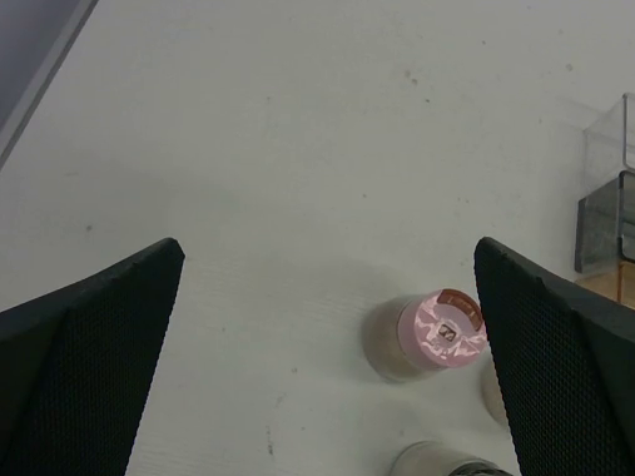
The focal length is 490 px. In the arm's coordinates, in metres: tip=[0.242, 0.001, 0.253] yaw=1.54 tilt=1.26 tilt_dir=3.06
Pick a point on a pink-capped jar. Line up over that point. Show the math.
Pink-capped jar: pixel (417, 336)
Spot straight below the gripper: (279, 352)
Error right in the picture: about 0.075 m
Error up in the picture: about 0.001 m
Picture right, in the arm's axes = (cos(yaw), sin(yaw)) = (cos(1.54), sin(1.54)) = (0.031, 1.000)
Picture up, in the arm's axes = (-sin(yaw), cos(yaw)) = (-1.000, 0.031)
Move = error right * picture right + error up * picture up = 0.075 * (0.031, 1.000) + 0.001 * (-1.000, 0.031) = (0.001, 0.075) m
New position = tip + move = (0.242, 0.001) + (0.001, 0.075) = (0.243, 0.076) m
Length of the move = sqrt(0.001^2 + 0.075^2) = 0.075 m
Lined up before the move (within 0.02 m)? 0.075 >= 0.02, so no
